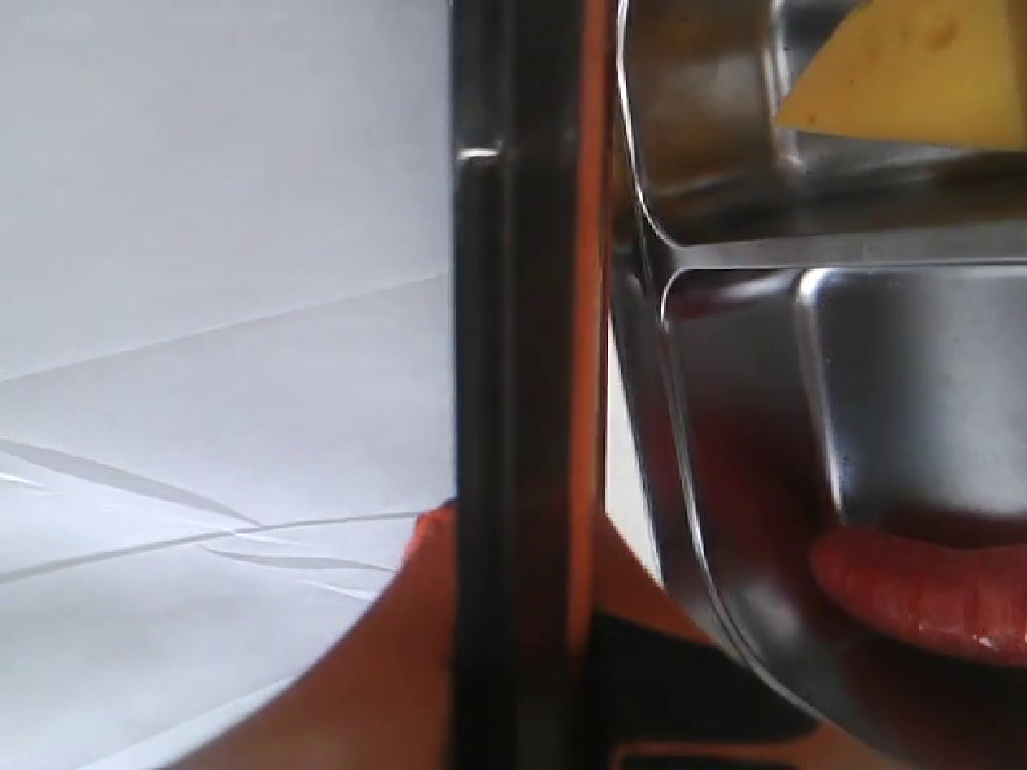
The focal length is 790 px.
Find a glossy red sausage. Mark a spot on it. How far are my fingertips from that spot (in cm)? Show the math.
Where the fingertips would meet: at (522, 558), depth ≈ 12.0 cm
Glossy red sausage: at (942, 600), depth ≈ 19.1 cm
Forward = object depth − fingertip depth = 19.1 − 12.0 = 7.1 cm
Right of the fingertips ≈ 10.1 cm
Down from the fingertips ≈ 2.8 cm
Straight-line distance = √(forward² + right² + down²) = √(7.1² + 10.1² + 2.8²) = 12.7 cm
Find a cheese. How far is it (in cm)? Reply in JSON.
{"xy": [910, 71], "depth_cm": 14.9}
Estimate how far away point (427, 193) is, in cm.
56.2
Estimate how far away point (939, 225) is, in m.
0.143
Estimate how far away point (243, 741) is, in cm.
6.1
